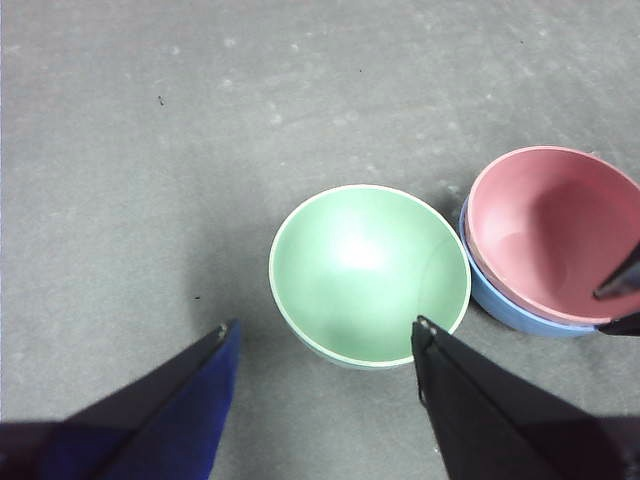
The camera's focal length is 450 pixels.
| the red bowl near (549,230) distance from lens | 42 cm |
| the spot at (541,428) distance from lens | 7 cm |
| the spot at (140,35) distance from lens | 58 cm |
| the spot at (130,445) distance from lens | 7 cm |
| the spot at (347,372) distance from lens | 37 cm |
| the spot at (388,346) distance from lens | 34 cm |
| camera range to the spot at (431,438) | 35 cm |
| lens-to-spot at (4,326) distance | 38 cm |
